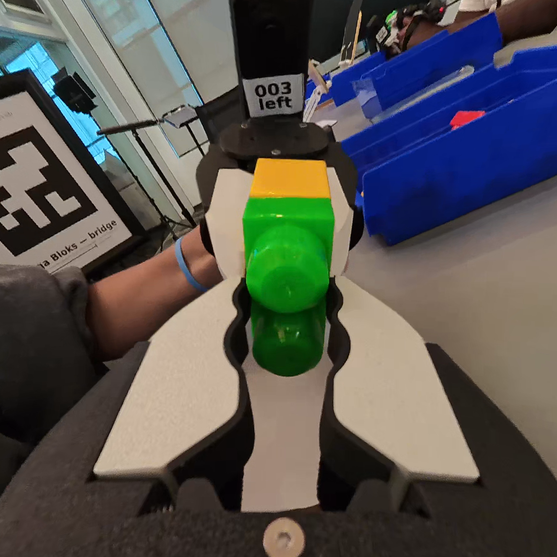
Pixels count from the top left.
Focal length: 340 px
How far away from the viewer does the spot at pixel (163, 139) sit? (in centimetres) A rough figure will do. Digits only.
486
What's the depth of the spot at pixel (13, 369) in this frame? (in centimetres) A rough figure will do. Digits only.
34
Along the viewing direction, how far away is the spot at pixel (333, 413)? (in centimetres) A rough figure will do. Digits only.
7
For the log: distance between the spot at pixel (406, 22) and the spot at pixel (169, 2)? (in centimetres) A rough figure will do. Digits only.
437
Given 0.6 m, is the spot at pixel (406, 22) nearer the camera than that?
No
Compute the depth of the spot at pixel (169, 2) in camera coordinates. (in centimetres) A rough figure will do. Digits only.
433
